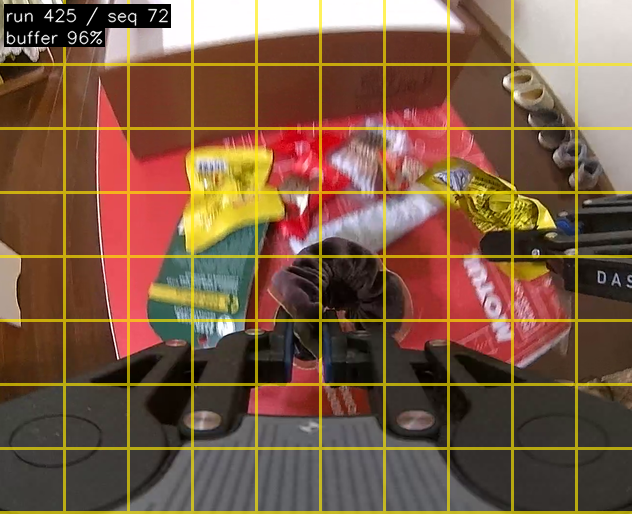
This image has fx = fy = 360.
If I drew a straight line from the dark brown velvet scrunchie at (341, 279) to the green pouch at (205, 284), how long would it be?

around 131 millimeters

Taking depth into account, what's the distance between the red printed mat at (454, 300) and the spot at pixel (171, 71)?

around 297 millimeters

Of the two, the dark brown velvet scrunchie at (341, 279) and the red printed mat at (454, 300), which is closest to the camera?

the dark brown velvet scrunchie

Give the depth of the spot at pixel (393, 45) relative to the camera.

around 271 millimeters

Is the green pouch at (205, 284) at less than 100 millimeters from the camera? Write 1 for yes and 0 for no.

0

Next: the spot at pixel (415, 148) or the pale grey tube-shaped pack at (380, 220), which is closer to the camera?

the pale grey tube-shaped pack at (380, 220)

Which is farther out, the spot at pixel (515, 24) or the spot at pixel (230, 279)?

the spot at pixel (515, 24)

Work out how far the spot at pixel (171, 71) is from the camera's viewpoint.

around 230 millimeters

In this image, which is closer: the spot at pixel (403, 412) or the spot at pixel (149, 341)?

the spot at pixel (403, 412)

